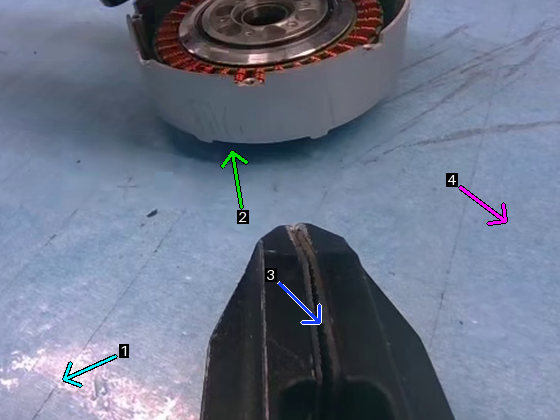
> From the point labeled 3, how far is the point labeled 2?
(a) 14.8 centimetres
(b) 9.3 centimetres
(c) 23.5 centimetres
(b)
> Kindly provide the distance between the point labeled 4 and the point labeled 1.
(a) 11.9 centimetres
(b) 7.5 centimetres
(a)
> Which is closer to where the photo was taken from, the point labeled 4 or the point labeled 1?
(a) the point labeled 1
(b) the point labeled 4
(a)
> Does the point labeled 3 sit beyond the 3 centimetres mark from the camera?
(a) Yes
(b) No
(a)
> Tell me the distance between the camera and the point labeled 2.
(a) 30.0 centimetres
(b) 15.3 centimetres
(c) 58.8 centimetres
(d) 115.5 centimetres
(b)
